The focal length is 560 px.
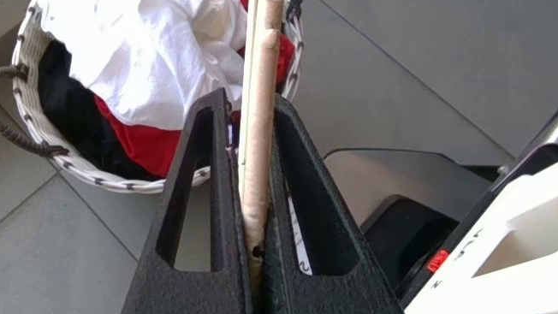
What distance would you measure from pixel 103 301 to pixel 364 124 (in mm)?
537

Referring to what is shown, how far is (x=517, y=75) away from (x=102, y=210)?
2.584ft

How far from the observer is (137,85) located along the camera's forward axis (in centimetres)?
59.1

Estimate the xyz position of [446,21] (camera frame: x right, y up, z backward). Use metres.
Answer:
(0.312, 0.258, -1.109)

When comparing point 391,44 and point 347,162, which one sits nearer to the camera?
point 347,162

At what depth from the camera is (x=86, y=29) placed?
1.995 feet

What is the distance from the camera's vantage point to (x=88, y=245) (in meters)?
0.904

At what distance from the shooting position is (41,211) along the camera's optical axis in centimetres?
90.9

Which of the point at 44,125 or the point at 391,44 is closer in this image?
the point at 44,125

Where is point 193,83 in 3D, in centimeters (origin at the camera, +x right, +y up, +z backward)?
(-8.9, 7.8, -57.9)

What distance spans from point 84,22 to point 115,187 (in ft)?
0.633

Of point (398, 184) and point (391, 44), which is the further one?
point (391, 44)

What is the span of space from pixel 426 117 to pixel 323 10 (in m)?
0.274

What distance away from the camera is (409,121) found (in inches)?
40.83

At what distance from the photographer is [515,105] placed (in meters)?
1.078

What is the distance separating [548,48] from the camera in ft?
3.688

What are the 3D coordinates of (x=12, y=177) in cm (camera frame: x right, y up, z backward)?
(-46.1, -3.6, -91.8)

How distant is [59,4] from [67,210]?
0.405 m

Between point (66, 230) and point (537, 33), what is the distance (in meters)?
0.936

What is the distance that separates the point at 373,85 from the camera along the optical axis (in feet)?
3.435

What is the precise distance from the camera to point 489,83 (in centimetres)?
108.3
